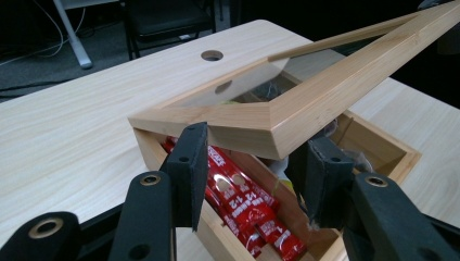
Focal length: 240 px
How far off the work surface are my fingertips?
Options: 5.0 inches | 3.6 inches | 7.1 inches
7.1 inches
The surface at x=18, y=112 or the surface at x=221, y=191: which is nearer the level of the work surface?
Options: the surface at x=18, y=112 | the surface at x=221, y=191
the surface at x=18, y=112
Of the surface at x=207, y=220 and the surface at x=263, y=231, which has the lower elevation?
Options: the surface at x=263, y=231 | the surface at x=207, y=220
the surface at x=263, y=231
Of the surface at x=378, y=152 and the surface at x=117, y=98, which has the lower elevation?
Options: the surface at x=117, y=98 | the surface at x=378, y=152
the surface at x=117, y=98
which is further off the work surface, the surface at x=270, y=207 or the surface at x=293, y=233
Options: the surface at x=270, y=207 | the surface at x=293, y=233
the surface at x=270, y=207
